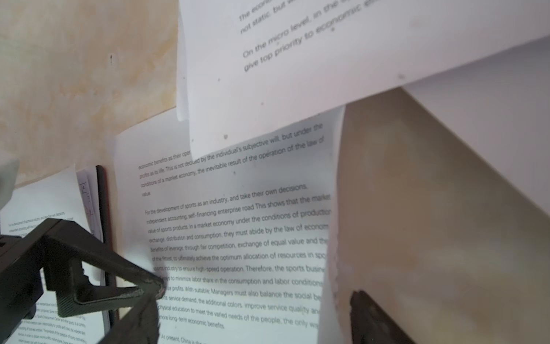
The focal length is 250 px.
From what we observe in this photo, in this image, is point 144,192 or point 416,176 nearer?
point 416,176

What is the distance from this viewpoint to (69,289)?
15.6cm

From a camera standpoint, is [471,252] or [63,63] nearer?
[471,252]

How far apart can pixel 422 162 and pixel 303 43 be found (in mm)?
70

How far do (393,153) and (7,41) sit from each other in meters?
0.455

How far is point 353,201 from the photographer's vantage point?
116 millimetres

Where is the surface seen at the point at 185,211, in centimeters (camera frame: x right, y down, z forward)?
(-6.0, 2.5, 15.8)

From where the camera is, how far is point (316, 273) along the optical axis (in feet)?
0.407

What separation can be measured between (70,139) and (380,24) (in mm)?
268

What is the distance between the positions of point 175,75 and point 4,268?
0.139 metres

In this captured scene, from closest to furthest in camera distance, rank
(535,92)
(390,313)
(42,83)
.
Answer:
(535,92) → (390,313) → (42,83)

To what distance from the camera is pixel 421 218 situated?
0.106 metres

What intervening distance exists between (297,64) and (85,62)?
0.210 m

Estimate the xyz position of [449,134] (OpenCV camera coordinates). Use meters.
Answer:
(0.067, -0.014, 0.101)

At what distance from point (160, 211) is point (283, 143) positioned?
0.103 m

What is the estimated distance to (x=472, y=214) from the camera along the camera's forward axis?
100 mm

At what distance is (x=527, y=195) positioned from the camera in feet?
0.307

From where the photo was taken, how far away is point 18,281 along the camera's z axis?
0.128 m

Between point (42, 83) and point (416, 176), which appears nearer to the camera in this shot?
point (416, 176)

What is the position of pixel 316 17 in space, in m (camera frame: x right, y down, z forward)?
(0.018, -0.064, 0.110)

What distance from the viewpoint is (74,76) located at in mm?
214

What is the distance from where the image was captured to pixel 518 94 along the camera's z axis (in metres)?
0.091

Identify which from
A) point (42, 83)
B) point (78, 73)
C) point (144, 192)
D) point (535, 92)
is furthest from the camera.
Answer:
point (42, 83)
